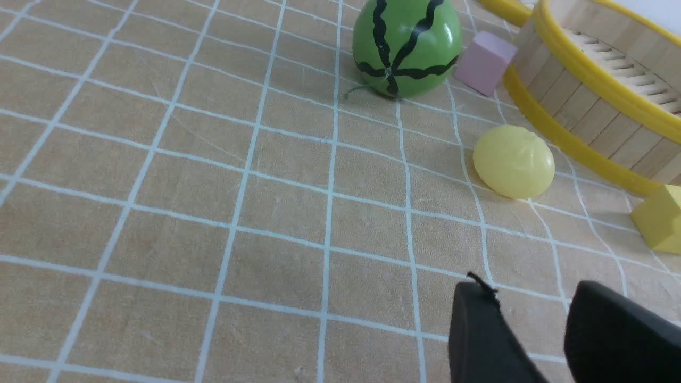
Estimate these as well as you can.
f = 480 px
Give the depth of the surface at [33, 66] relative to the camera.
26.2 cm.

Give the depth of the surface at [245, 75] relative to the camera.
32.0 cm.

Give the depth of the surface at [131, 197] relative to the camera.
22.9 cm.

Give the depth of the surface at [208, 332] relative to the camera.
19.8 cm.

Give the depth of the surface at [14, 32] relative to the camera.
27.4 cm.

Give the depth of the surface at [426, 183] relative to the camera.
30.9 cm.

